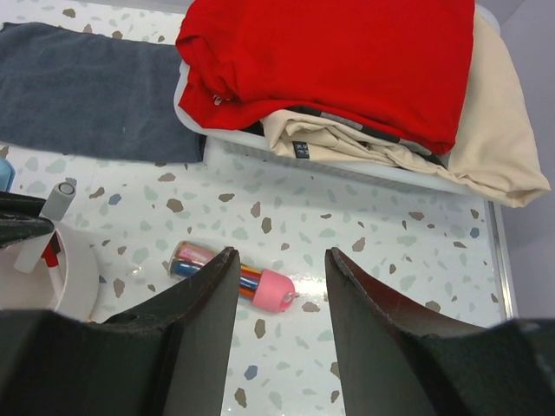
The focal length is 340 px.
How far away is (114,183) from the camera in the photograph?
16.10 inches

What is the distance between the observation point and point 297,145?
0.321 m

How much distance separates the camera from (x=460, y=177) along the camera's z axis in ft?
1.099

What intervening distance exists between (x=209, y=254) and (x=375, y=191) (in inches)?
8.90

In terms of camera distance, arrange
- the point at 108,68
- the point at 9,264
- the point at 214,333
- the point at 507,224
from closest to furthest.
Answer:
the point at 214,333
the point at 9,264
the point at 108,68
the point at 507,224

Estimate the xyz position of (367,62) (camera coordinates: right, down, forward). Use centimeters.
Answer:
(7.7, -13.9, 31.3)

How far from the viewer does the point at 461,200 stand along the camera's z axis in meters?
0.454

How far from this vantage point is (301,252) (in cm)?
40.8

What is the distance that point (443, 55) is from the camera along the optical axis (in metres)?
0.325

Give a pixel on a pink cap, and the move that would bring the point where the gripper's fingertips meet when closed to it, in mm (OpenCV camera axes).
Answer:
(275,292), offset (-8, 63, 200)

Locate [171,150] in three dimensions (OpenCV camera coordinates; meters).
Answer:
(-0.138, -0.077, 0.416)

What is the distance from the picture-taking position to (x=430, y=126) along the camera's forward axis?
31.9 cm

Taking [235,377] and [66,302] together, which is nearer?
[66,302]

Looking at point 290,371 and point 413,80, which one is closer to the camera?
point 413,80

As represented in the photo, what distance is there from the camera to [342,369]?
110 mm

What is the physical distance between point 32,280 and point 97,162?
0.553 feet

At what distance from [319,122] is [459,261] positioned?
26.8cm

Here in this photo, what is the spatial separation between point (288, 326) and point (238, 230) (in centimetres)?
12.4
